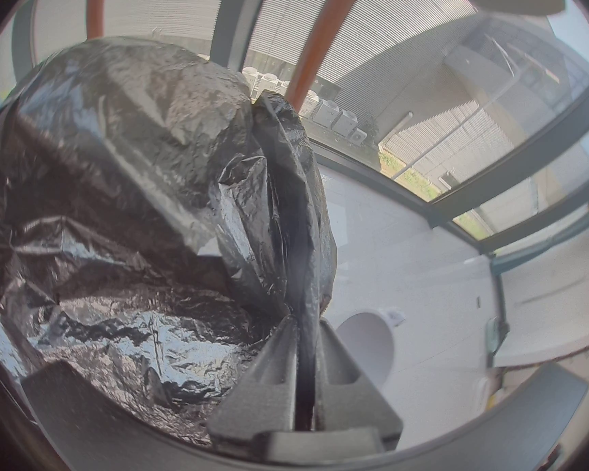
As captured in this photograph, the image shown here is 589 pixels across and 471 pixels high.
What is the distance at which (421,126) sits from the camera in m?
0.635

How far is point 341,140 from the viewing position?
78.0 cm

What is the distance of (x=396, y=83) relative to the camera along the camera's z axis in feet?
1.628

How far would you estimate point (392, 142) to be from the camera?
2.432 ft

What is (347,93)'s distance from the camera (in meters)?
0.568

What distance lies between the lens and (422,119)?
1.994 ft

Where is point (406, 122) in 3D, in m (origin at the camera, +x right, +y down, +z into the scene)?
(0.516, -0.520, 0.639)

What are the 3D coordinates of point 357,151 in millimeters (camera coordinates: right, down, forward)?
(324, -427, 820)

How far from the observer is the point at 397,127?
669 millimetres

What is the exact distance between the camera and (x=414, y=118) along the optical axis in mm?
612

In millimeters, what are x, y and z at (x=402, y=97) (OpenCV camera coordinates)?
(452, -577, 542)

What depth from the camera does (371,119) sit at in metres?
0.657
